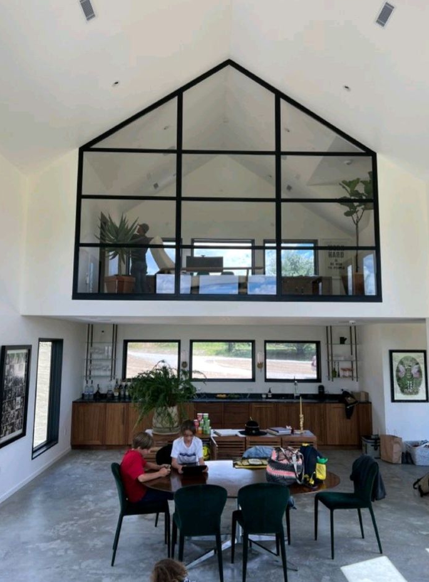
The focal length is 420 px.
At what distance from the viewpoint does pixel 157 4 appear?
198 inches

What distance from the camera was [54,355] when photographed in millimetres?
7666

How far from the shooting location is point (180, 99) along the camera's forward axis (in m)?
6.99

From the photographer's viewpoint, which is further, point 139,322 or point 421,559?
point 139,322

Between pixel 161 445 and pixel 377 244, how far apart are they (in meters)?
4.42

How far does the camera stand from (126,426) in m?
8.48

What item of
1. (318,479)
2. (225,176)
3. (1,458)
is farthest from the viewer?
(225,176)

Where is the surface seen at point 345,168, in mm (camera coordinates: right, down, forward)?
(2132, -2000, 6841)

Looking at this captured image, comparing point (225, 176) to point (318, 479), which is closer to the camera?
point (318, 479)

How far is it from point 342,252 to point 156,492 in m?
4.25

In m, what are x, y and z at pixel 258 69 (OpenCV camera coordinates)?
(0.70, -3.54, 6.69)

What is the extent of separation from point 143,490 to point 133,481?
181 millimetres

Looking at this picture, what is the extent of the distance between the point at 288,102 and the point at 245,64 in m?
0.92

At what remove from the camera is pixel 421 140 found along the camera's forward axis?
559cm

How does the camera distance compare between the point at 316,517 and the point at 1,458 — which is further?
the point at 1,458

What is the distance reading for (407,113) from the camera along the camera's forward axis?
209 inches

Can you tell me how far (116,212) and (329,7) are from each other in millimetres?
3905

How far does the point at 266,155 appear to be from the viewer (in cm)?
688

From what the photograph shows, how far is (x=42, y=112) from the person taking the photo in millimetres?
5217

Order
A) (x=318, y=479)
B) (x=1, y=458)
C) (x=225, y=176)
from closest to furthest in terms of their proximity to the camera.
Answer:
(x=318, y=479)
(x=1, y=458)
(x=225, y=176)

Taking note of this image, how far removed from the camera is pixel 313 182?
6894mm

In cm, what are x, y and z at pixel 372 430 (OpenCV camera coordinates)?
(316, 278, 847)

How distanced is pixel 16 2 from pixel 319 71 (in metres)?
3.84
